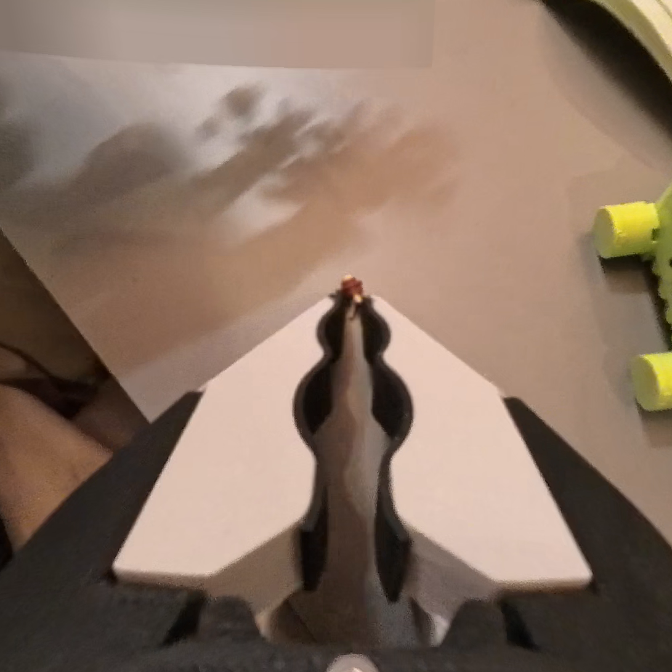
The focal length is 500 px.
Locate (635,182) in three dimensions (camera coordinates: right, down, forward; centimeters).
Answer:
(10.3, -5.2, 16.7)

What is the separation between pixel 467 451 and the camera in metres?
0.081

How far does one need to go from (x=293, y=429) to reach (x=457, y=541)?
3.3 cm

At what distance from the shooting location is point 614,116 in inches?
6.89

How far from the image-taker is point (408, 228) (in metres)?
0.164

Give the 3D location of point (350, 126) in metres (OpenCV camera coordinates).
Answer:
(0.006, -0.074, 0.176)

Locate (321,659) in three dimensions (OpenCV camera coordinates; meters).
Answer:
(-0.001, 0.034, 0.052)

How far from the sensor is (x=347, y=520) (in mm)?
138

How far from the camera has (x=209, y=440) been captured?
3.34 inches

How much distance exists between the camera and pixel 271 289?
159 mm

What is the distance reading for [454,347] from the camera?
0.498ft

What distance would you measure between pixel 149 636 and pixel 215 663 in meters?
0.011

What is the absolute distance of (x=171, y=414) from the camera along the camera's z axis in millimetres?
91

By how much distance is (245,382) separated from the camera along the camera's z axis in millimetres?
98
